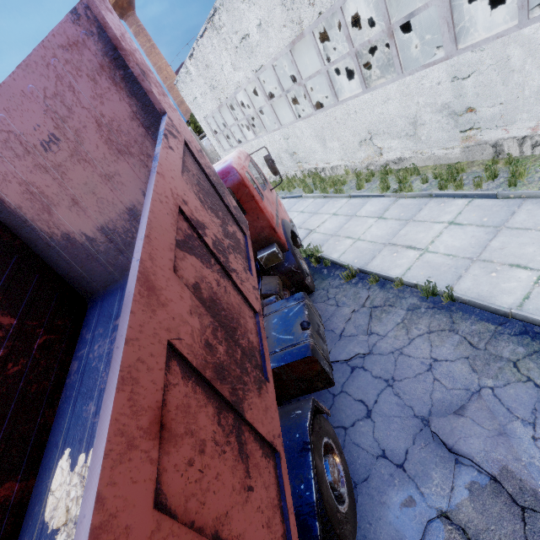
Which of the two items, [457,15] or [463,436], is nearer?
[463,436]

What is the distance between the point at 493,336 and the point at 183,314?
462 cm

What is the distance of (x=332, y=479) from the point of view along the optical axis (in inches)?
120

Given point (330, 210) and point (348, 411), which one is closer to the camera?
point (348, 411)

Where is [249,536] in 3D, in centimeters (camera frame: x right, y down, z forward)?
(-11, 141, 143)

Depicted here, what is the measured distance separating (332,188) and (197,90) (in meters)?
11.7

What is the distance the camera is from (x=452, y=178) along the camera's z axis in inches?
275

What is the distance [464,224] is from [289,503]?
21.4 feet

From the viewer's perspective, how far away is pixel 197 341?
1662 millimetres

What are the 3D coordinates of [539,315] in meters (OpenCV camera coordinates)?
(3.94, 0.66, 3.95)

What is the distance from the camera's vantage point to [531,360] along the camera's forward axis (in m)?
3.59

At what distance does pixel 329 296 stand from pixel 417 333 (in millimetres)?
2221

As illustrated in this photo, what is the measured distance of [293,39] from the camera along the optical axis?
30.7 feet

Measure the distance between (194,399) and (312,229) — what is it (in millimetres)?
8503

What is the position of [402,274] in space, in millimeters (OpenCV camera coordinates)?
(2879, 101, 5887)

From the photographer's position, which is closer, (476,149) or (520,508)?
(520,508)

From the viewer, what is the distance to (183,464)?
4.12 feet

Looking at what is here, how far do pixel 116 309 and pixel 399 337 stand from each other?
15.3 feet

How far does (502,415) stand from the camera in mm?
3338

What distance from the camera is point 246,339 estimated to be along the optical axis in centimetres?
230

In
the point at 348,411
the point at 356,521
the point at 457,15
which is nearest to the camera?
the point at 356,521

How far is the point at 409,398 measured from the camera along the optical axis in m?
4.00

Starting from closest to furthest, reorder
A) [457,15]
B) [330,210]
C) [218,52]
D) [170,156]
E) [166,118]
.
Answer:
[170,156], [166,118], [330,210], [457,15], [218,52]
